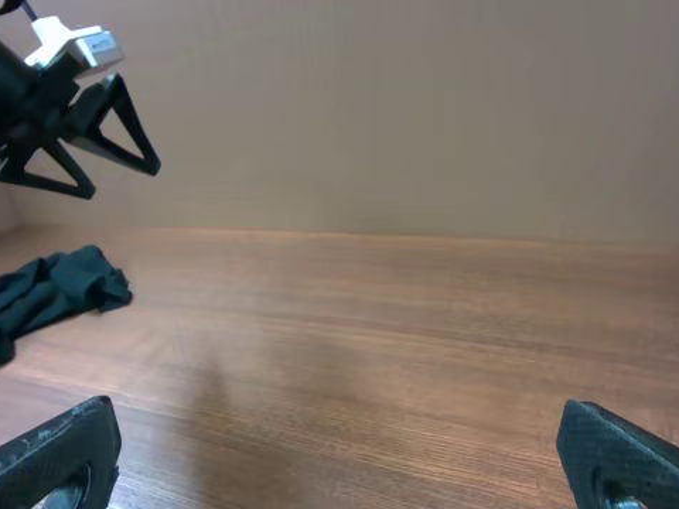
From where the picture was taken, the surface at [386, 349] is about 42.4 centimeters away.
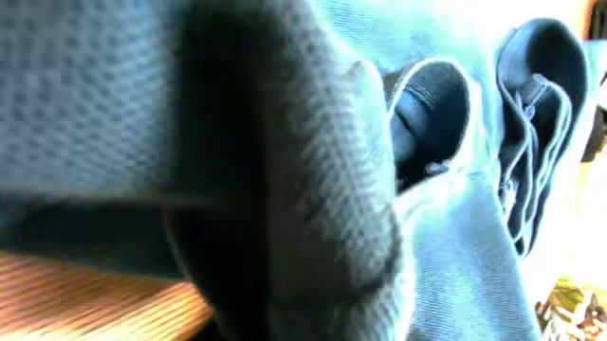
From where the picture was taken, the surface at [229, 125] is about 6.0 centimeters away.
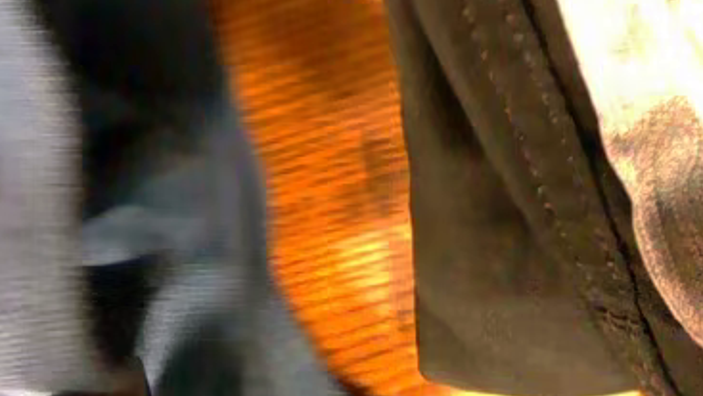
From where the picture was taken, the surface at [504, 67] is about 10.3 centimeters away.
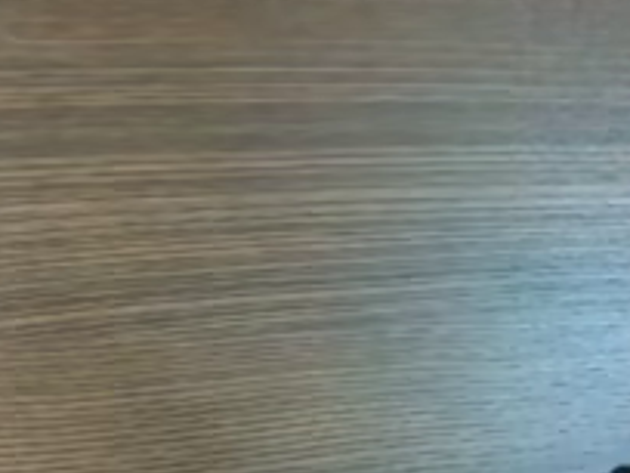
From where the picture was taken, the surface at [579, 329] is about 33.5 centimeters away.
